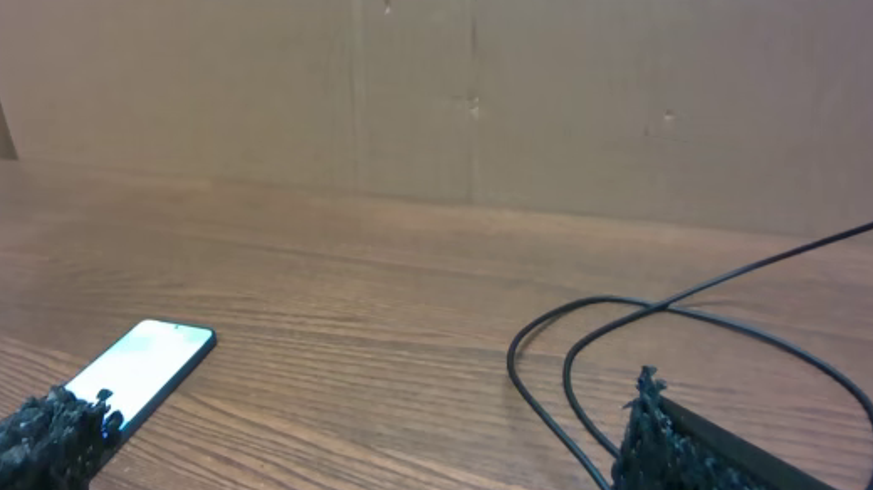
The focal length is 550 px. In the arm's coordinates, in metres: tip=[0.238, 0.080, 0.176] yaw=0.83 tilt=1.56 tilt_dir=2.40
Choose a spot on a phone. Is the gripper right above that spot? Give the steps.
Phone: at (145, 364)
Spot straight below the gripper: below the picture
Error right in the picture ≈ -0.177 m
Error up in the picture ≈ 0.246 m
Picture right, in the arm's axes = (cos(yaw), sin(yaw)) = (cos(0.83), sin(0.83)) = (0.675, 0.738)
Picture up, in the arm's axes = (-sin(yaw), cos(yaw)) = (-0.738, 0.675)
Move = error right · picture right + error up · picture up = -0.177 · (0.675, 0.738) + 0.246 · (-0.738, 0.675) = (-0.301, 0.035) m
Target = tip + move = (0.238, 0.080) + (-0.301, 0.035) = (-0.063, 0.115) m
Distance to move = √((-0.301)² + 0.035²) = 0.303 m
Lined up (within 0.02 m)? 0.303 ≥ 0.02, so no
